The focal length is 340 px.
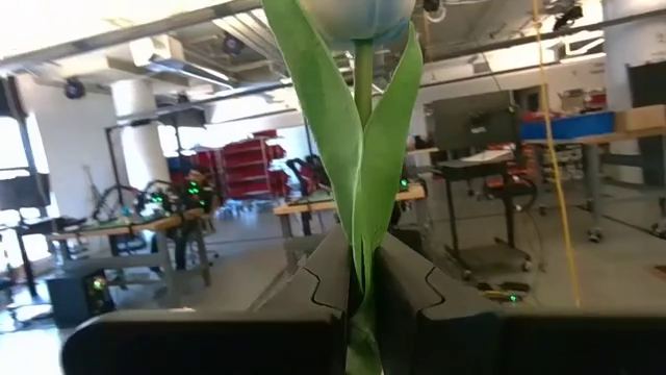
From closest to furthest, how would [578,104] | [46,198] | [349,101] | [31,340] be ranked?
1. [349,101]
2. [31,340]
3. [46,198]
4. [578,104]

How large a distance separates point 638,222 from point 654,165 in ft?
2.013

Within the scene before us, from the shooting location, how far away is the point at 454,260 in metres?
3.017

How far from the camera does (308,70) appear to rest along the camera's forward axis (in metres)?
0.083

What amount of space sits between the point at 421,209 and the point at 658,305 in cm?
154.6

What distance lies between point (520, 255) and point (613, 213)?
166.5 centimetres

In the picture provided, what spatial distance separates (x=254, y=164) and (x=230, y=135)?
0.587 m

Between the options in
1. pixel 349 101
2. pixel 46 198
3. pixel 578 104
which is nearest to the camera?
pixel 349 101

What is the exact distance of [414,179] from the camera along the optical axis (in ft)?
9.279

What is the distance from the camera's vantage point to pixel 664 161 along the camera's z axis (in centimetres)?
293.5

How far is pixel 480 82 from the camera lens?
4985mm

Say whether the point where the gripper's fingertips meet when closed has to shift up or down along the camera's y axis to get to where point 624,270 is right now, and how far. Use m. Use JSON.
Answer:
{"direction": "down", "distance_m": 0.629}

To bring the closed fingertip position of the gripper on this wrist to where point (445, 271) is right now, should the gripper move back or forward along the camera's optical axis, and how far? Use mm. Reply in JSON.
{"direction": "forward", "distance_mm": 2740}

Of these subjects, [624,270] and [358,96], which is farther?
[624,270]

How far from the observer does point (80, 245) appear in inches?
122.25

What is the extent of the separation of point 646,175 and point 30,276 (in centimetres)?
614.0

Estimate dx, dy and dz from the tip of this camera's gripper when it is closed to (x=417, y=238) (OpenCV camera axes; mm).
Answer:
(613, 370, 2338)

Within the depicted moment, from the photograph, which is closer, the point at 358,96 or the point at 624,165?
the point at 358,96

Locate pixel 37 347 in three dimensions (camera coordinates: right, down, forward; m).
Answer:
(-2.098, 1.166, 2.393)

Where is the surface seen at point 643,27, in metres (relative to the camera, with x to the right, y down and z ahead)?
(4.204, -2.105, 4.517)

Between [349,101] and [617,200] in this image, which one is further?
[617,200]

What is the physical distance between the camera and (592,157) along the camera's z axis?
3.099 m

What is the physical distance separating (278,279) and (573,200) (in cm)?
373.7

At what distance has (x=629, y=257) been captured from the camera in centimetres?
270.5

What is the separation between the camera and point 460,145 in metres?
2.813

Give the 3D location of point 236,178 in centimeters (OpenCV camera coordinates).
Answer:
(-140.4, -8.3, 500.6)

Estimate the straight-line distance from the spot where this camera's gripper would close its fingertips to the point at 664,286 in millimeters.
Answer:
3121
